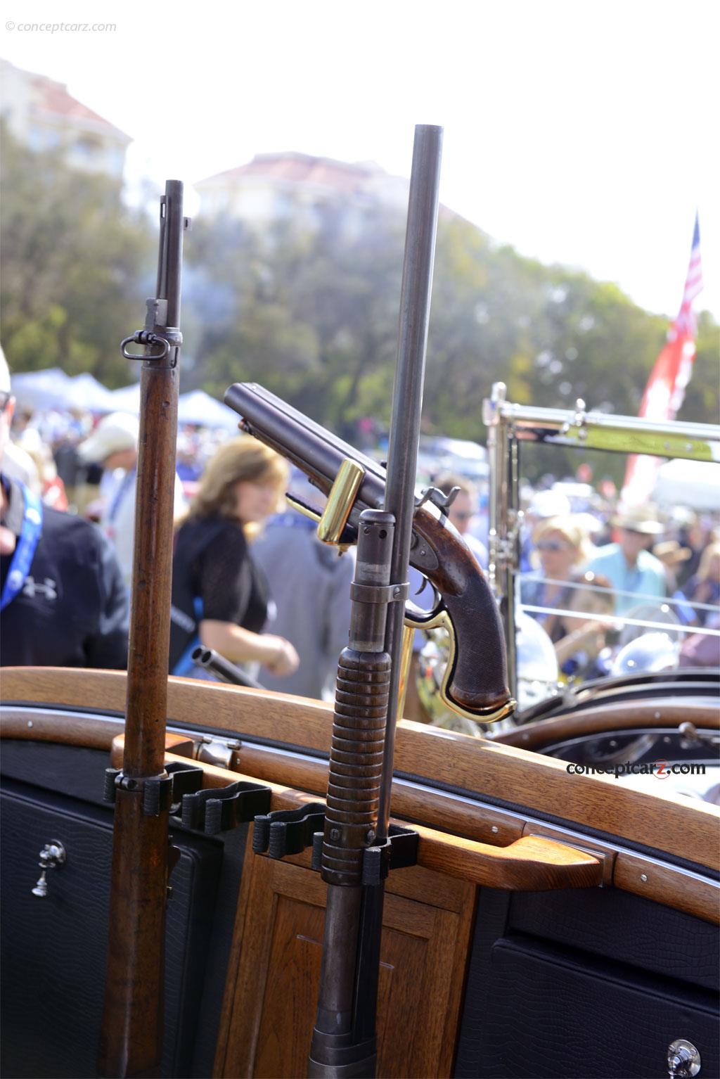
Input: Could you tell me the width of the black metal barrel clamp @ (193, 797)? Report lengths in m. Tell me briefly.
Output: Looks like 0.05 m.
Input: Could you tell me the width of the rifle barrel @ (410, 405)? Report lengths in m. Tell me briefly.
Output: Looks like 0.02 m.
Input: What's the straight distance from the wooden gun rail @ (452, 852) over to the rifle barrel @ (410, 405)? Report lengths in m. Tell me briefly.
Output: Roughly 0.34 m in a straight line.
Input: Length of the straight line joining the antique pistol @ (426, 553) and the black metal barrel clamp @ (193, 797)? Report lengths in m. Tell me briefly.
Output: Looks like 0.28 m.
